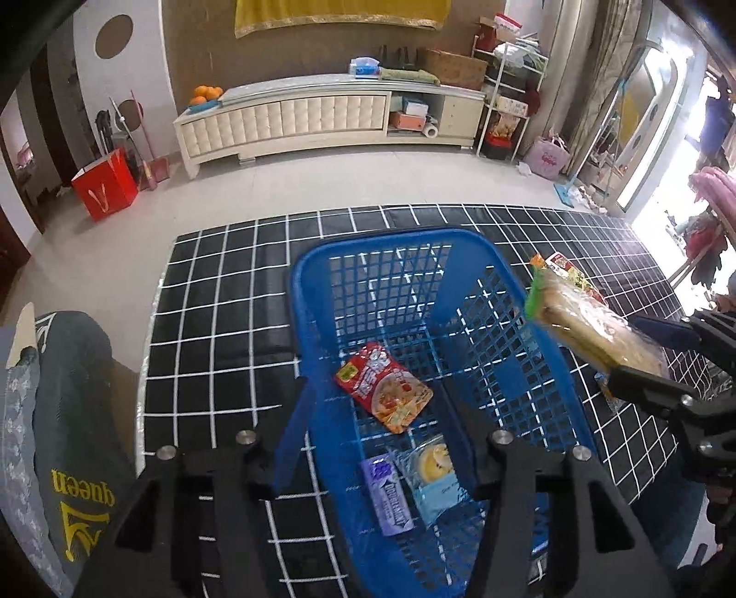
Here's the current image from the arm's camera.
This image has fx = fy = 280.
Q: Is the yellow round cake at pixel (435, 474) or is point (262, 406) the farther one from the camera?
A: Probably point (262, 406).
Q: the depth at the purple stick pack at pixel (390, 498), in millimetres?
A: Roughly 197 millimetres.
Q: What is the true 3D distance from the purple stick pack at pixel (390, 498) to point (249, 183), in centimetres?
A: They're about 134.7 centimetres apart.
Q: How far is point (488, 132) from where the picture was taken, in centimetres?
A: Estimated at 134.0 centimetres.
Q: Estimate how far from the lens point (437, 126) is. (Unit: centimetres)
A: 131.9 centimetres from the camera.
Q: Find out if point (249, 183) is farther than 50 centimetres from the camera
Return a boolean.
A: True
